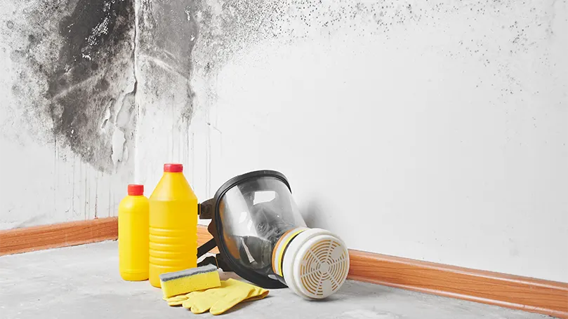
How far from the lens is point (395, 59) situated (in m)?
1.38

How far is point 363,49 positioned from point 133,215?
0.82 metres

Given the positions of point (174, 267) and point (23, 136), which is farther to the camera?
point (23, 136)

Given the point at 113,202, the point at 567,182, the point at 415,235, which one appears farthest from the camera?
the point at 113,202

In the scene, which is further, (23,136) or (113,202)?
(113,202)

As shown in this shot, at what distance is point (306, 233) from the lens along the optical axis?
123 cm

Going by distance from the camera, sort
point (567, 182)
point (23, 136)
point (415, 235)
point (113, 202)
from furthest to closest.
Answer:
1. point (113, 202)
2. point (23, 136)
3. point (415, 235)
4. point (567, 182)

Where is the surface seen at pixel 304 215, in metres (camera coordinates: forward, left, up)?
(1.57, -0.06, -0.18)

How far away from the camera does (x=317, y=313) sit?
1.17 m

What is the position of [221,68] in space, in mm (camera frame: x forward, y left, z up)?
(1769, 222, 324)

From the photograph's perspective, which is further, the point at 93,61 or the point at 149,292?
the point at 93,61

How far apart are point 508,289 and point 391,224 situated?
1.11 ft

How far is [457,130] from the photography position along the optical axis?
128 cm

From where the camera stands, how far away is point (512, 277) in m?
1.20

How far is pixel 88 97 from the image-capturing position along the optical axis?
1.89 m

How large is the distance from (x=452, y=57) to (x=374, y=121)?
272 mm

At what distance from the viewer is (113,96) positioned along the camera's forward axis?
1.98 meters

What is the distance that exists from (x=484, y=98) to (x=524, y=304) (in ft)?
1.66

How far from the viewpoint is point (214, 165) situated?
1817 millimetres

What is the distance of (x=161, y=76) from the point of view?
6.39 ft

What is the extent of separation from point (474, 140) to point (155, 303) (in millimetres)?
897

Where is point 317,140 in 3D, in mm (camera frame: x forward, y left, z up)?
(1536, -104, 59)

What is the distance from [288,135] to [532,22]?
76 centimetres
